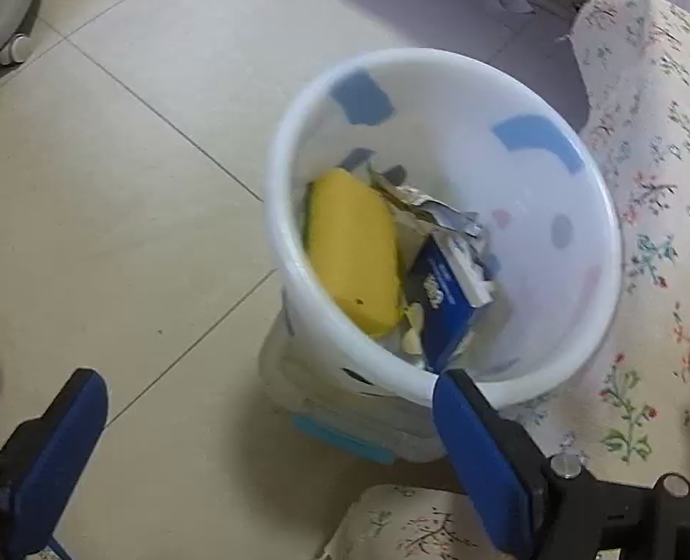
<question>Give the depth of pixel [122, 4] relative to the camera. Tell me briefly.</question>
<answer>I'd estimate 0.636 metres.</answer>
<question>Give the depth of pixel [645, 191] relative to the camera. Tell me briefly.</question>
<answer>I'd estimate 0.229 metres.</answer>
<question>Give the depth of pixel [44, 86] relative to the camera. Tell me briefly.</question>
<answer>I'd estimate 0.555 metres.</answer>
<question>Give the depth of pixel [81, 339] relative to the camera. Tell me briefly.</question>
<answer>I'd estimate 0.442 metres.</answer>
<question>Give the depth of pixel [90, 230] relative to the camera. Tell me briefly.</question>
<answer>I'd estimate 0.486 metres.</answer>
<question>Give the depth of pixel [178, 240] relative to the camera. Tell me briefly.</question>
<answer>I'd estimate 0.496 metres.</answer>
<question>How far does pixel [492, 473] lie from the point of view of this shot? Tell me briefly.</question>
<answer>Roughly 0.083 metres.</answer>
